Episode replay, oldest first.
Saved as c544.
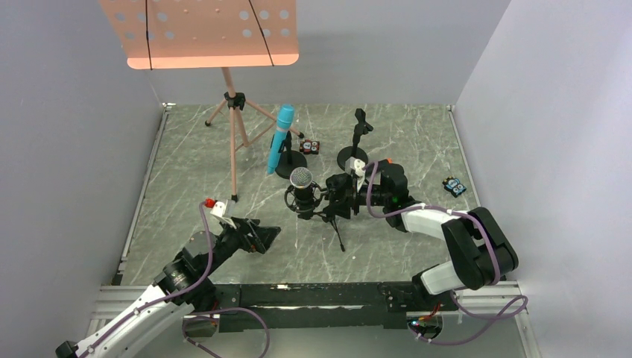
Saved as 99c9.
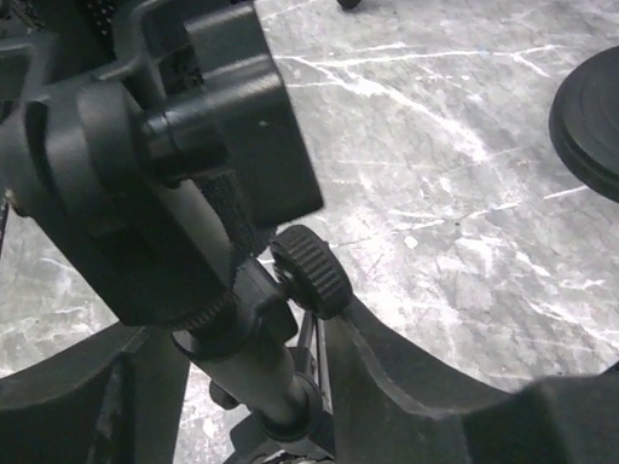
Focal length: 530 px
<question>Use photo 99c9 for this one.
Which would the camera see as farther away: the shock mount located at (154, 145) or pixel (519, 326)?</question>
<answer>pixel (519, 326)</answer>
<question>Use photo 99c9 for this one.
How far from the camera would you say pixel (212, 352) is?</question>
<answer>0.100 m</answer>
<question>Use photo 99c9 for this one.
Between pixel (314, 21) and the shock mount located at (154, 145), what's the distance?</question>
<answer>0.373 m</answer>
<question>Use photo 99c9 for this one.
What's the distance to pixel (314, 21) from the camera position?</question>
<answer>0.401 m</answer>
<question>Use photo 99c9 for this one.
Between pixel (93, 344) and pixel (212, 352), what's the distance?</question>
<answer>0.022 m</answer>
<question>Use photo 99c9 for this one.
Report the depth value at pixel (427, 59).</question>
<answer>0.360 m</answer>
